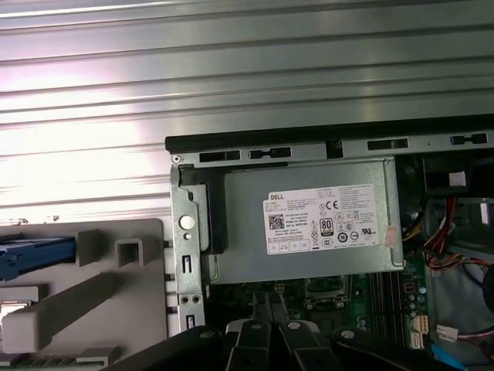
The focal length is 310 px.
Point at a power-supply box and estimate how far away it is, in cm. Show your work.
Position in the image: (309, 225)
Edge pixels: (227, 226), (397, 213)
Apparent span = √((397 − 227)² + (226 − 213)²) = 170 px
Physical span ≈ 11.7 cm
Distance from the camera = focal length × physical span / apparent span = 310 × 11.7 / 170 = 21.3 cm
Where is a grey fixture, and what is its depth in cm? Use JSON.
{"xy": [93, 286], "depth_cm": 32.2}
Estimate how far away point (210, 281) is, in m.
0.208
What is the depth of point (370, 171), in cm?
21.0
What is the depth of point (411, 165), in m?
0.353
